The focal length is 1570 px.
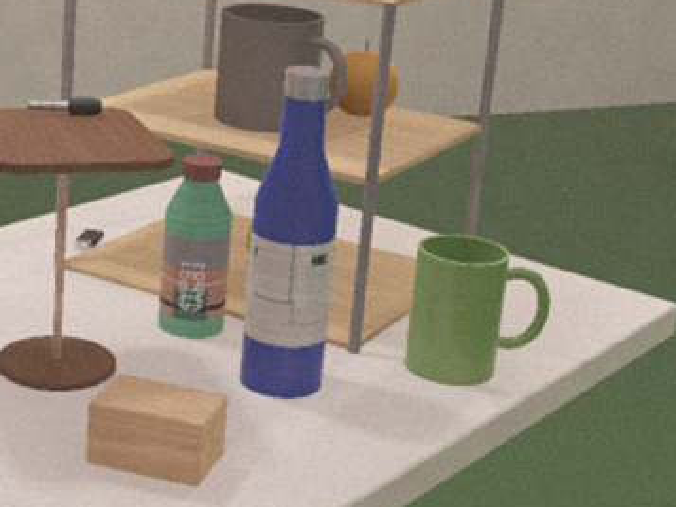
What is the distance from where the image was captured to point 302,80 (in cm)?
105.2

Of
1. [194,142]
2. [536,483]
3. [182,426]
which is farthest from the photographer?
[536,483]

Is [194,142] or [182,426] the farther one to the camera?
[194,142]

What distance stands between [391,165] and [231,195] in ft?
1.263

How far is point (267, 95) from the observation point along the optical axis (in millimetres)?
1251

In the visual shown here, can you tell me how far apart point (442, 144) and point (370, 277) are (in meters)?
0.146

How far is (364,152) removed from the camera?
4.043 ft

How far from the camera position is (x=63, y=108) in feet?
3.632

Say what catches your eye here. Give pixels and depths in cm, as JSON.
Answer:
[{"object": "block", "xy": [156, 430], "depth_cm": 96.8}, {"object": "mug", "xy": [464, 309], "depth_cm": 114.3}, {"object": "bottle", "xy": [292, 250], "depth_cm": 107.5}]

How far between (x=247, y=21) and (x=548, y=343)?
0.351 metres

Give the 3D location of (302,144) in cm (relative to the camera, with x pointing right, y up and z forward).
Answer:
(-2.4, 7.4, 106.5)

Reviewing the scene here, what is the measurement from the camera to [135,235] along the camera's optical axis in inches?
55.10

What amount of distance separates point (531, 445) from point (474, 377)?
1.382m

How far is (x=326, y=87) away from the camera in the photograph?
106.2 cm

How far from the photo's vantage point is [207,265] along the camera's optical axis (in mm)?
1182

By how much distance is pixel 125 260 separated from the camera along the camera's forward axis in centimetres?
133.6

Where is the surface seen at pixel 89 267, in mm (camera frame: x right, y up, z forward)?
(-209, -12, 1310)
